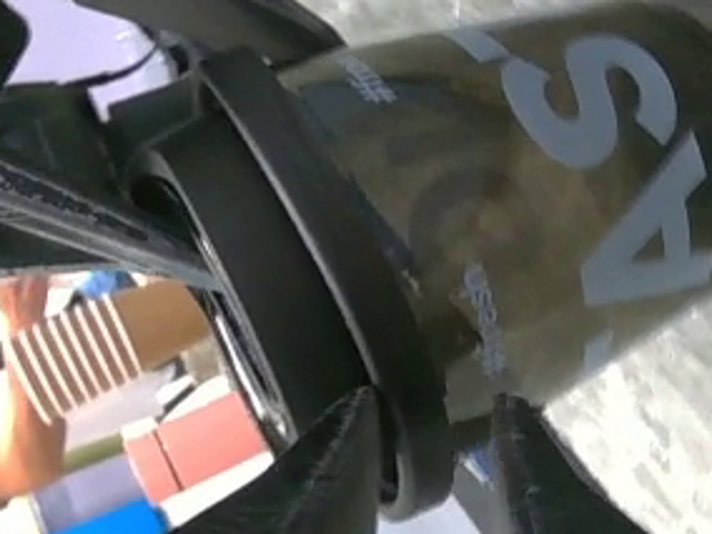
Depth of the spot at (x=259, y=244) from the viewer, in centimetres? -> Around 14.7 cm.
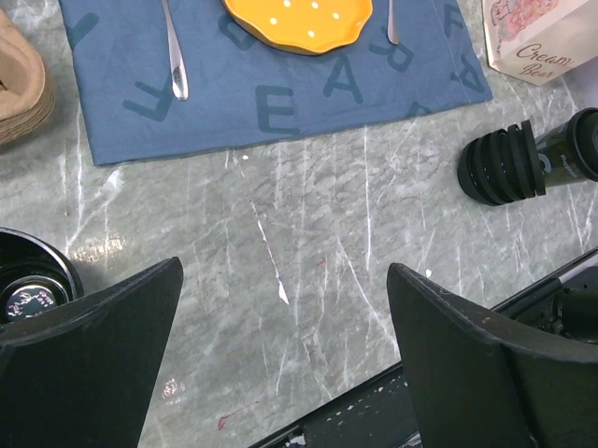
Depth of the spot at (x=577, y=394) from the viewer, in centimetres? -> Around 5.1 cm.
